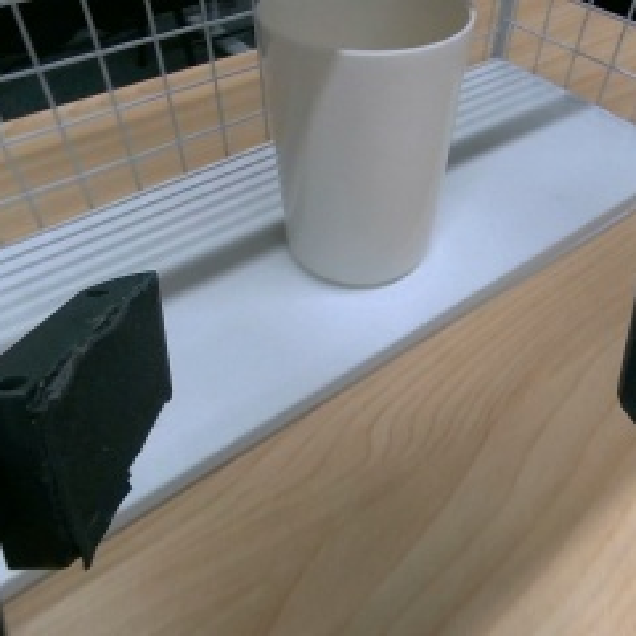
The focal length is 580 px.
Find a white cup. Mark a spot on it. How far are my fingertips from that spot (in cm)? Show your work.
Where the fingertips would meet: at (406, 328), depth ≈ 11.2 cm
White cup: at (364, 59), depth ≈ 16.9 cm
Ahead = object depth − fingertip depth = 16.9 − 11.2 = 5.7 cm
Right of the fingertips ≈ -0.7 cm
Down from the fingertips ≈ -7.8 cm
Total distance = √(ahead² + right² + down²) = √(5.7² + (-0.7)² + (-7.8)²) = 9.7 cm
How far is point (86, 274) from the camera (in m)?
0.253
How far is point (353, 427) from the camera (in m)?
0.220
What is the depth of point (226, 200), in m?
0.288
